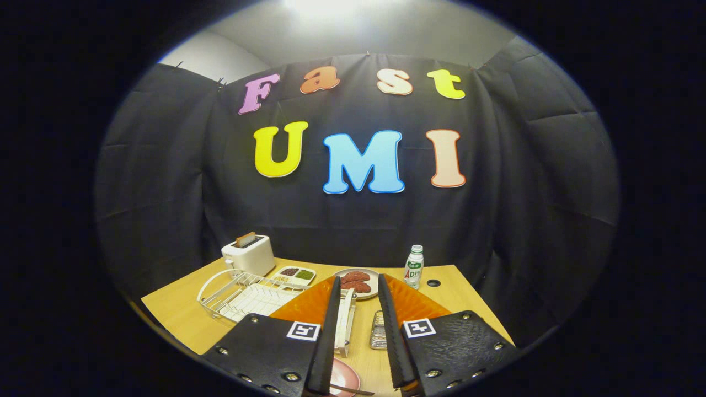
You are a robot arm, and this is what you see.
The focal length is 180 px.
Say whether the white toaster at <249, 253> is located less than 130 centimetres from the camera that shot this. Yes
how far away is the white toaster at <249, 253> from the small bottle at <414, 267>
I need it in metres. 0.565
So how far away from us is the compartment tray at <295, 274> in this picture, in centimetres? 64.8
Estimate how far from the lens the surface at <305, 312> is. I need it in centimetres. 8.1
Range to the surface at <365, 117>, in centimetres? 73.7
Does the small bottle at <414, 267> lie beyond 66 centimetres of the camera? No
